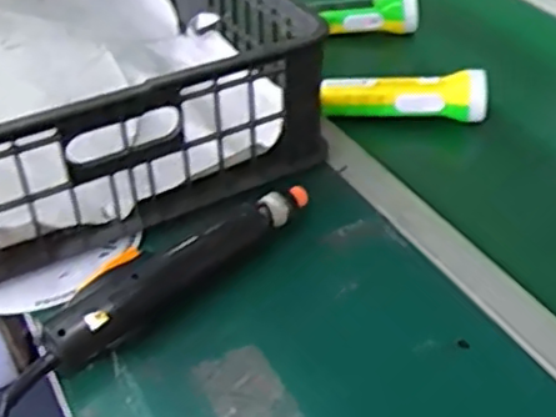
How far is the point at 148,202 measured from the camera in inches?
26.28

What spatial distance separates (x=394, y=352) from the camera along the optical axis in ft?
1.827

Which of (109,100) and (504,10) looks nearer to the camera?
(109,100)

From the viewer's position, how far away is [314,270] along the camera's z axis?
24.32 inches

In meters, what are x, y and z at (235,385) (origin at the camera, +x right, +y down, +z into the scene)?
(-0.029, 0.123, 0.536)

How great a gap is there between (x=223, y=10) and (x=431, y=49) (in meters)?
0.275

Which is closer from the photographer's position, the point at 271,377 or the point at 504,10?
the point at 271,377

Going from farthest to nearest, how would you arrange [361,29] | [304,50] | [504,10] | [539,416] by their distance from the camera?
[504,10], [361,29], [304,50], [539,416]

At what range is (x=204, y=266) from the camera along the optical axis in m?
0.602

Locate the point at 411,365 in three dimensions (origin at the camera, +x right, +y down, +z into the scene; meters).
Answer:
(0.097, 0.113, 0.548)

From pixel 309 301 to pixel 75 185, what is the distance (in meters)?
0.205

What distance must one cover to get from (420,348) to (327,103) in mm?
332

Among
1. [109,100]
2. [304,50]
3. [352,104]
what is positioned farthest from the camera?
[352,104]

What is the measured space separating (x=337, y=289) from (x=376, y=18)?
473 mm

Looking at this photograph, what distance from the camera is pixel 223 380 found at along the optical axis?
53.9 centimetres

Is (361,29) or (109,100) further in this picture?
(361,29)

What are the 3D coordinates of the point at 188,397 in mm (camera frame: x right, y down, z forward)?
(-61, 129, 529)

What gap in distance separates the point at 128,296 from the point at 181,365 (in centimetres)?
6.3

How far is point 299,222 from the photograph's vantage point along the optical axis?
0.657m

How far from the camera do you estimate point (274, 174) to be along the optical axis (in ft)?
2.348

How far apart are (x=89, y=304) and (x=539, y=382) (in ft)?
1.057

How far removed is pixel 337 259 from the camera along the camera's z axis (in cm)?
62.4

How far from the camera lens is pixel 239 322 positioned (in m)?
0.584
